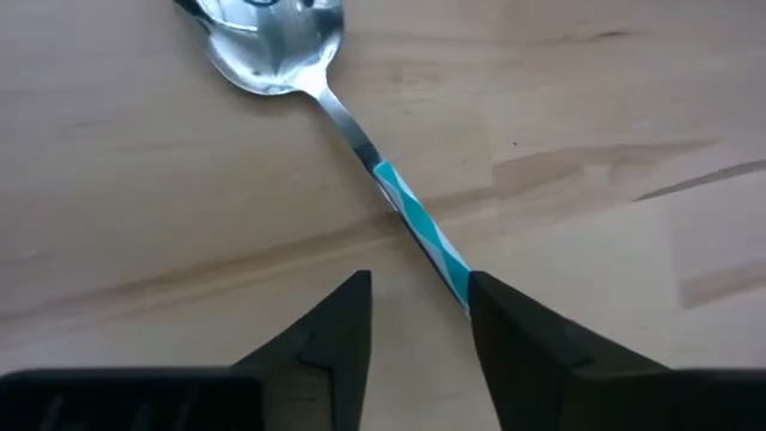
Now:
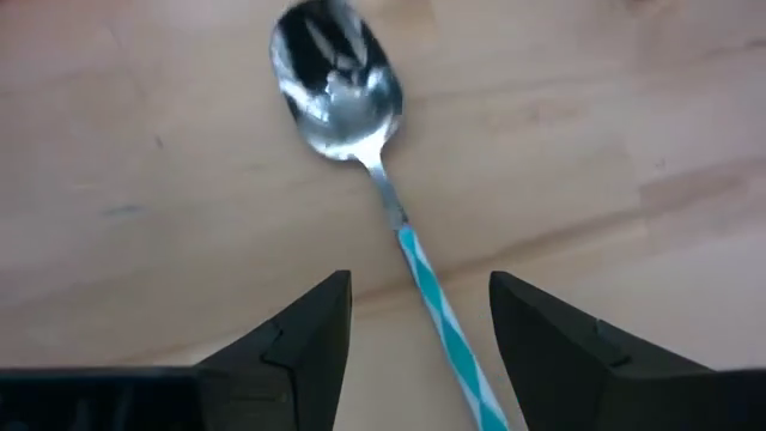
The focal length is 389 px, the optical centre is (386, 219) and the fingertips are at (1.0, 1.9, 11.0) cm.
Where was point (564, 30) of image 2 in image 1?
out of view
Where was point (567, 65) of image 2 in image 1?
[436, 23]
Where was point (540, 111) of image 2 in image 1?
[407, 70]
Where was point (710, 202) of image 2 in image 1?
[552, 188]
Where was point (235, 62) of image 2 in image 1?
out of view
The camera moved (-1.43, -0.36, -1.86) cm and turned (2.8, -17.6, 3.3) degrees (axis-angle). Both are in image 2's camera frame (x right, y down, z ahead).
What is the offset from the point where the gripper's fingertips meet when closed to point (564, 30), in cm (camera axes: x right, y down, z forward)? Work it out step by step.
In image 1: out of view, so can't triangulate
Depth ~ 12.4 cm
Right of the camera = (x - centre x) * depth / focal length = (564 - 386) * 12.4 / 389 = 5.7 cm
Down from the camera = (y - centre y) * depth / focal length = (30 - 219) * 12.4 / 389 = -6.0 cm
Offset = (right, down, depth) - fingertips = (5.7, -6.0, 12.4) - (1.0, 1.9, 11.0) = (4.7, -7.9, 1.4) cm
Between the fingers? no
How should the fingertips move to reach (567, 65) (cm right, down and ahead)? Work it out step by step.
In image 1: (436, 23)
Lens distortion: small
With the camera's turn undone = (436, 23) rotated by (-2.8, 17.6, -3.3) degrees = (552, 24)
Parallax in y = 24 - 65 = -41 px
Pixels from centre = 24 - 219 = -195 px
Depth = (focal length * move down - pixels from centre * move ahead) / parallax = (389 * (-0.36) - (-195) * (-1.86)) / (-41) = (-140.04 - 362.7) / (-41) = -502.74 / (-41) = 12.3 cm
Right of the camera = (x - centre x) * depth / focal length = (567 - 386) * 12.3 / 389 = 5.7 cm
Down from the camera = (y - centre y) * depth / focal length = (65 - 219) * 12.3 / 389 = -4.9 cm
Offset = (right, down, depth) - fingertips = (5.7, -4.9, 12.3) - (1.0, 1.9, 11.0) = (4.7, -6.8, 1.3) cm
Between the fingers? no
